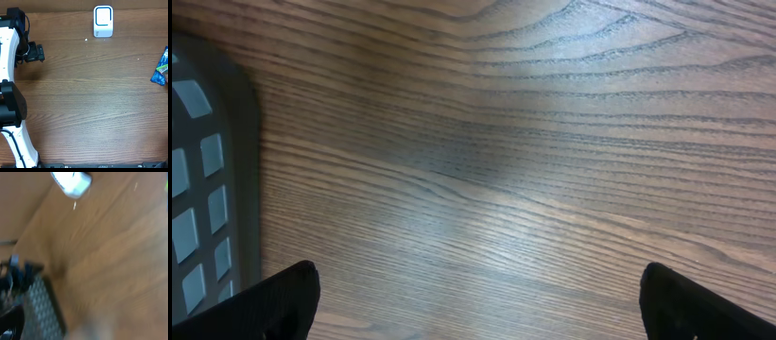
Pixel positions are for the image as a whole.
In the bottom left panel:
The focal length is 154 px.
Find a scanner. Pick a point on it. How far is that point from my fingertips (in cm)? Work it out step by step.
Where the fingertips would meet: at (97, 310), depth ≈ 9.5 cm
Scanner: at (72, 181), depth ≈ 51.0 cm
Ahead = object depth - fingertip depth = 51.0 - 9.5 = 41.5 cm
Right of the fingertips ≈ -8.6 cm
Down from the fingertips ≈ -28.0 cm
Straight-line distance = √(ahead² + right² + down²) = √(41.5² + (-8.6)² + (-28.0)²) = 50.8 cm
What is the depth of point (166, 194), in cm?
38.2
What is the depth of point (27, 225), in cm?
91.4
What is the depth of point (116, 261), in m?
0.513
